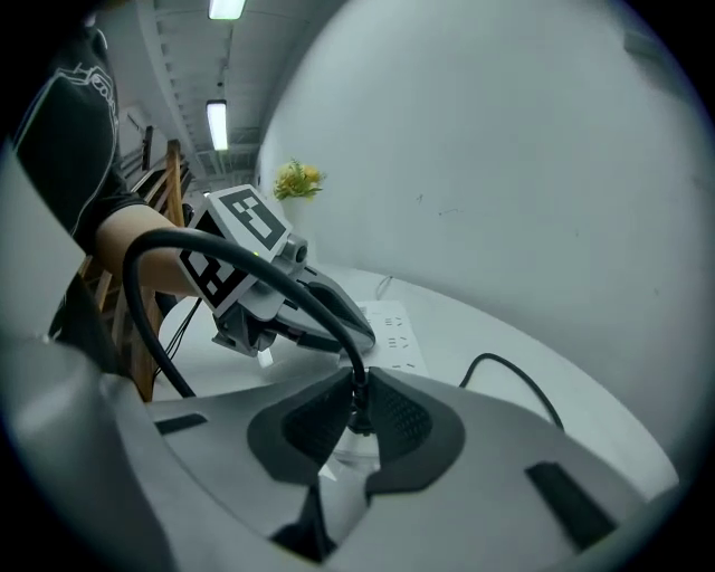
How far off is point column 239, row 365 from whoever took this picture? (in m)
0.199 meters
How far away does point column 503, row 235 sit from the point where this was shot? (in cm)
24.8 centimeters
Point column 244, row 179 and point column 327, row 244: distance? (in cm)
378.2 centimeters
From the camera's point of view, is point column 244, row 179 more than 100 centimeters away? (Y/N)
Y
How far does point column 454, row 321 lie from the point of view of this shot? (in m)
0.268 meters
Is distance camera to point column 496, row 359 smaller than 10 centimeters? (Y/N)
N
